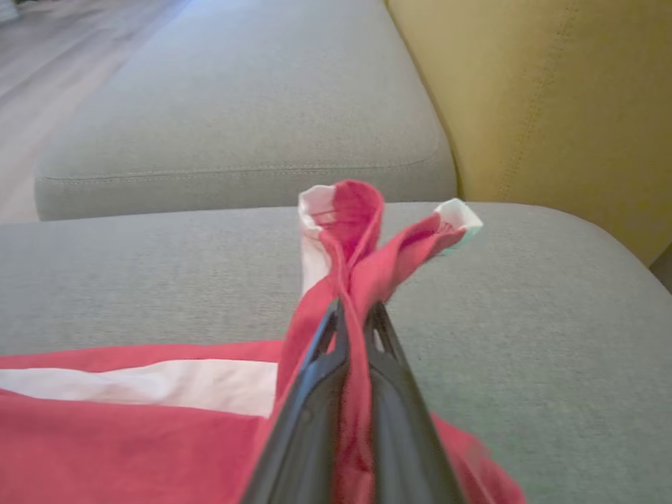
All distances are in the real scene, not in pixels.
**Question:** Work out how far the spot at pixel (491, 153) is from the spot at pixel (668, 59). A rough figure will do.
**Answer:** approx. 172 millimeters

**Question:** The spot at pixel (491, 153) or the spot at pixel (572, 477): which one is nearer the camera?
**Answer:** the spot at pixel (572, 477)

**Question:** what is distance between the spot at pixel (573, 387) and the spot at pixel (570, 113)
A rough figure will do.
**Answer:** approx. 277 millimeters

**Question:** Say the depth of the spot at pixel (668, 59). A rough figure will do.
**Answer:** approx. 293 millimeters

